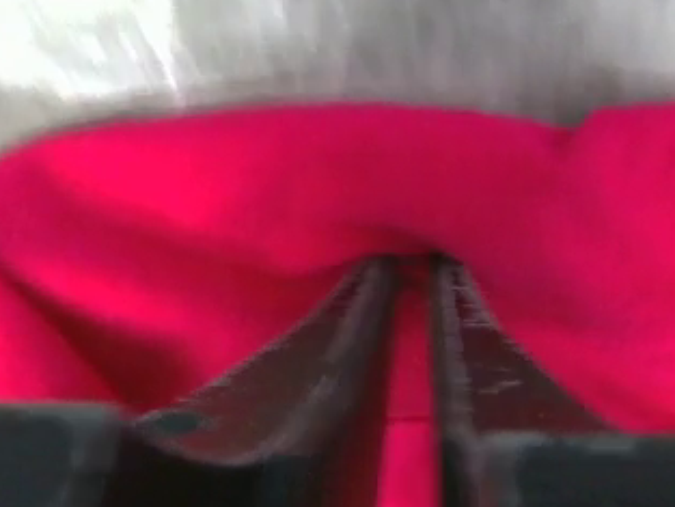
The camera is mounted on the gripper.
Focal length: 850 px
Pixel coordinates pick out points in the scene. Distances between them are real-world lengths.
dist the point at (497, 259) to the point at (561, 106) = 2.9 cm
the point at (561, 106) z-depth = 14.3 cm
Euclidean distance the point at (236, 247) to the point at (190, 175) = 1.4 cm
